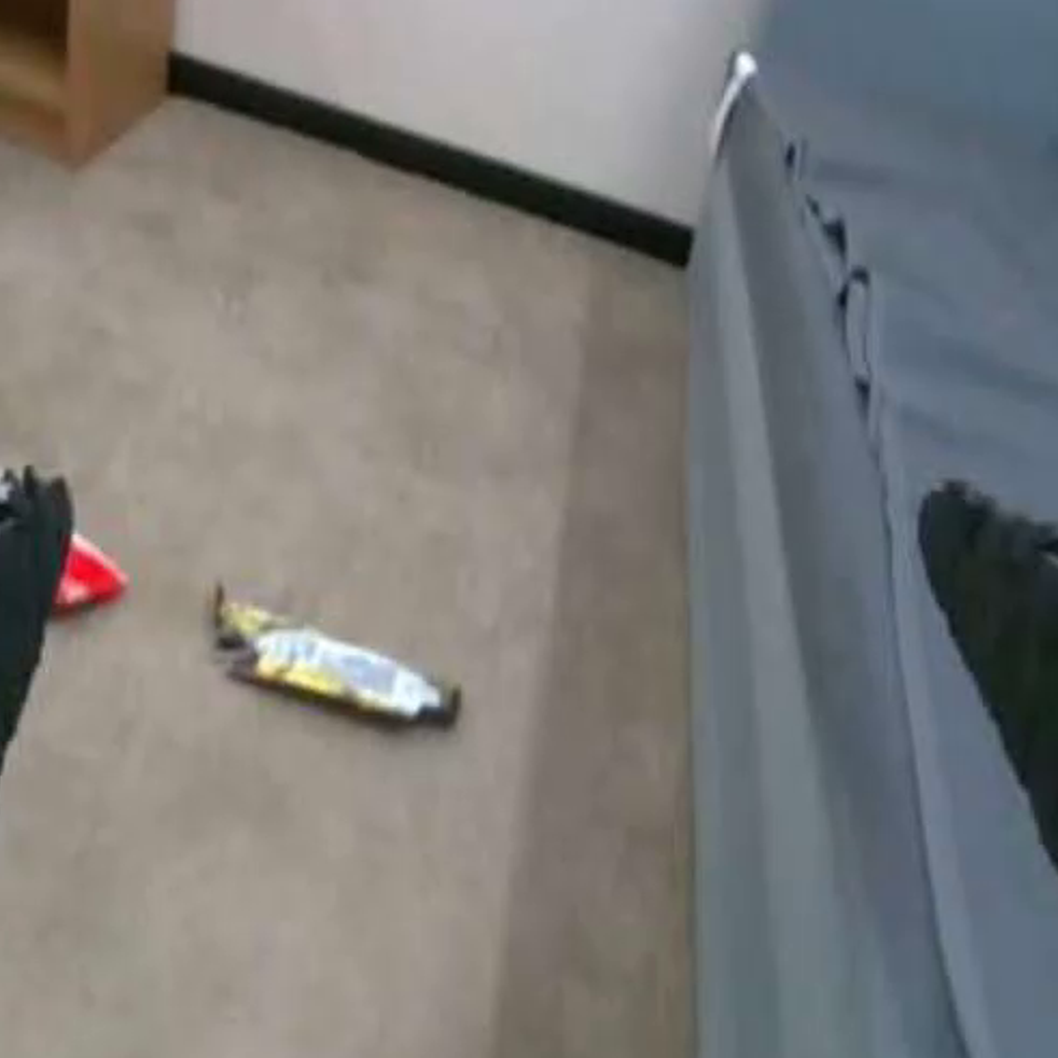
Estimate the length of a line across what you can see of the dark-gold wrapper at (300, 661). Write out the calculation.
Real size ~ 19.0 cm
Edges: (216, 628), (453, 721)
Size in pixels = sqrt((453 - 216)**2 + (721 - 628)**2) = 255 px
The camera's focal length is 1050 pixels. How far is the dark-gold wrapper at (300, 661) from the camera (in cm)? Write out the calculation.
Depth = focal length * real size / size in pixels = 1050 * 19.0 / 255 = 78.2 cm
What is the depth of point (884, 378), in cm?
58.5
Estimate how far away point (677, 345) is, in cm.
138.7
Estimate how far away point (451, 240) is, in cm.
145.5
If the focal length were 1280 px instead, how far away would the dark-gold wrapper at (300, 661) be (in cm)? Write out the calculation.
Depth = focal length * real size / size in pixels = 1280 * 19.0 / 255 = 95.4 cm
